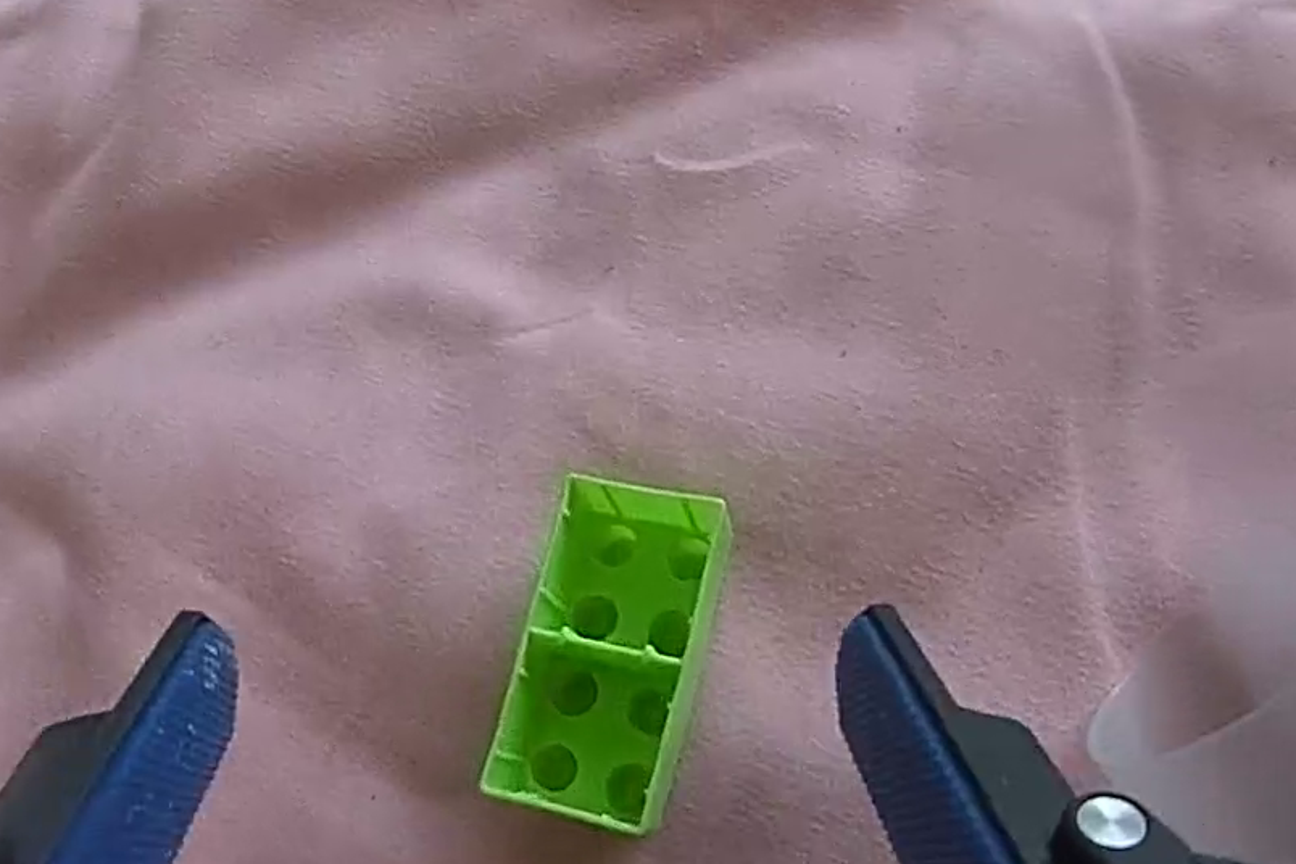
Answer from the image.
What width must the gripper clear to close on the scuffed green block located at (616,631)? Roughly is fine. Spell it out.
two centimetres
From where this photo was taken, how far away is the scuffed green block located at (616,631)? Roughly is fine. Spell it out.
twelve centimetres
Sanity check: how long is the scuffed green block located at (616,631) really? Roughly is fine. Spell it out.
four centimetres
